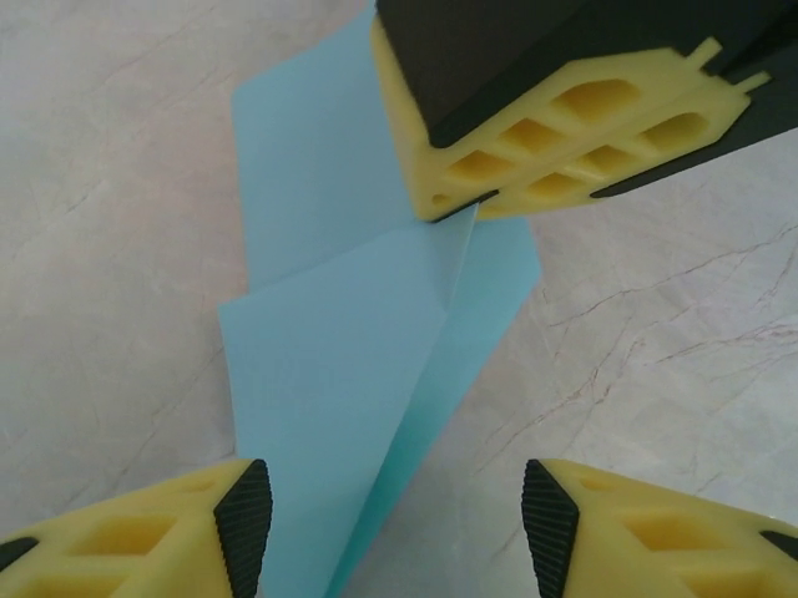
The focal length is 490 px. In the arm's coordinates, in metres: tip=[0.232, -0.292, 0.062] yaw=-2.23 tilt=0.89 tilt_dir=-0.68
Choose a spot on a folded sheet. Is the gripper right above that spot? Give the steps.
Folded sheet: pixel (362, 374)
Spot straight below the gripper: (390, 498)
Gap right in the image ≈ -0.008 m
Gap up in the image ≈ 0.032 m
Image right, in the arm's axes = (cos(yaw), sin(yaw)) = (cos(-2.23), sin(-2.23)) = (-0.612, -0.790)
Image up, in the arm's axes = (-sin(yaw), cos(yaw)) = (0.790, -0.612)
Move = gap right · image right + gap up · image up = -0.008 · (-0.612, -0.790) + 0.032 · (0.790, -0.612) = (0.030, -0.013) m
Target = tip + move = (0.232, -0.292) + (0.030, -0.013) = (0.262, -0.305) m
Distance to move = √(0.030² + (-0.013)²) = 0.033 m
Lined up (within 0.02 m)? 0.033 ≥ 0.02, so no
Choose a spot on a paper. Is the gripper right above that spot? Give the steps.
Paper: pixel (349, 349)
Spot straight below the gripper: (390, 498)
Gap right in the image ≈ -0.011 m
Gap up in the image ≈ 0.039 m
Image right, in the arm's axes = (cos(yaw), sin(yaw)) = (cos(-2.23), sin(-2.23)) = (-0.612, -0.790)
Image up, in the arm's axes = (-sin(yaw), cos(yaw)) = (0.790, -0.612)
Move = gap right · image right + gap up · image up = -0.011 · (-0.612, -0.790) + 0.039 · (0.790, -0.612) = (0.038, -0.015) m
Target = tip + move = (0.232, -0.292) + (0.038, -0.015) = (0.270, -0.307) m
Distance to move = √(0.038² + (-0.015)²) = 0.041 m
Lined up (within 0.02 m)? 0.041 ≥ 0.02, so no
